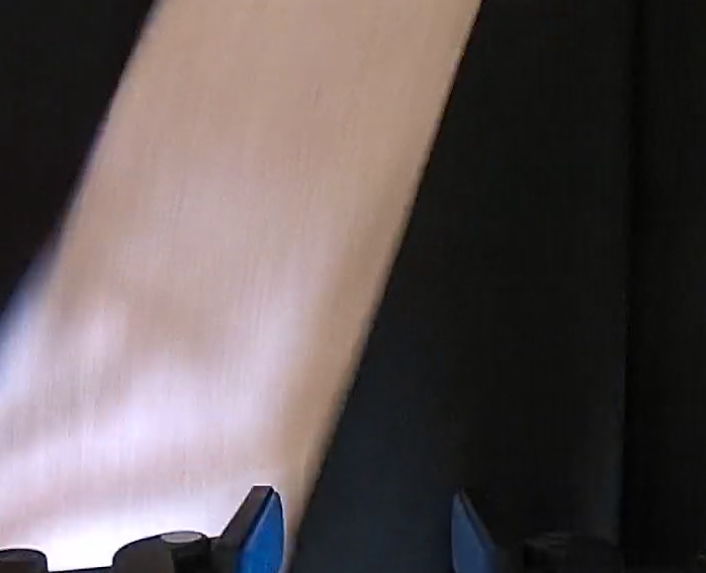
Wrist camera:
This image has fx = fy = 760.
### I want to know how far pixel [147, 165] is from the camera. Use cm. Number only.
25.7

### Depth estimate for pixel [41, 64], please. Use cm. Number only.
27.8

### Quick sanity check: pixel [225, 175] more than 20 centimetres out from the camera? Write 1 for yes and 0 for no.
1

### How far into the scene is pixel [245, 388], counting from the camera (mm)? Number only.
237

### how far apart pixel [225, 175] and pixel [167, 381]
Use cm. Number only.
7.2

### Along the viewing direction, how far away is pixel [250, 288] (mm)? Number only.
240

